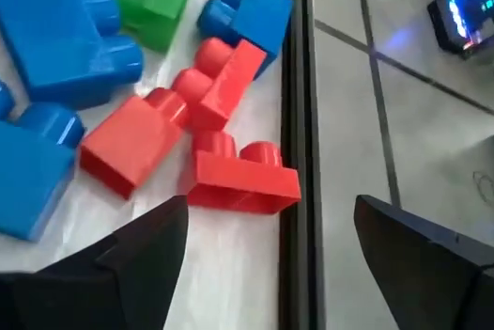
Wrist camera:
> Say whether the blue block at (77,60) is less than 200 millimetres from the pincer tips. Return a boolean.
True
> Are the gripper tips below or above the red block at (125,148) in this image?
Below
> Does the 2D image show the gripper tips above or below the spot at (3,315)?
Above
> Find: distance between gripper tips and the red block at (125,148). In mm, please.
80 millimetres
